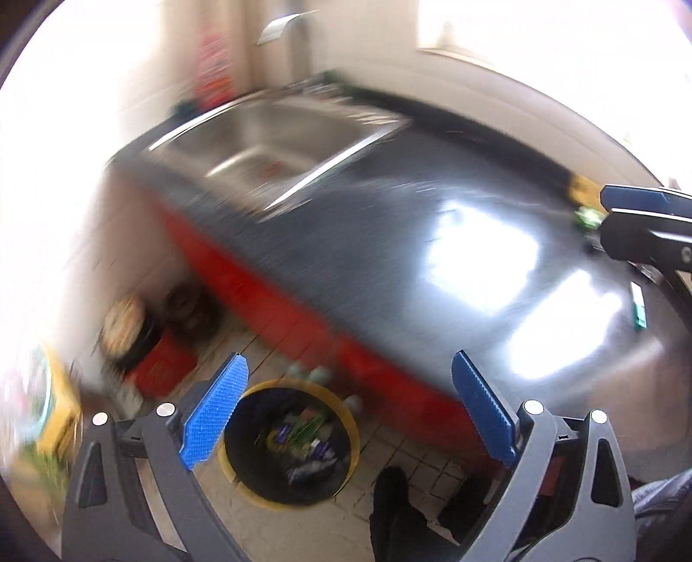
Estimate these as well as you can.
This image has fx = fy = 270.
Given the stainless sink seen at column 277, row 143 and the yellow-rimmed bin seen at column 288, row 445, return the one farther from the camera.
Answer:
the stainless sink
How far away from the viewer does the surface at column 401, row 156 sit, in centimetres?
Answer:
39.4 centimetres
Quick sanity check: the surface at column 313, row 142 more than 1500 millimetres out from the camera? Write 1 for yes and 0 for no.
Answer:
0
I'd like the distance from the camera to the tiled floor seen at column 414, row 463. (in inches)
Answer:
29.3 inches
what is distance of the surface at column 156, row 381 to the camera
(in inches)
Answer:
29.2 inches
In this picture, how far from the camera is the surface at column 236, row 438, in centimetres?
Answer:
42.0 centimetres
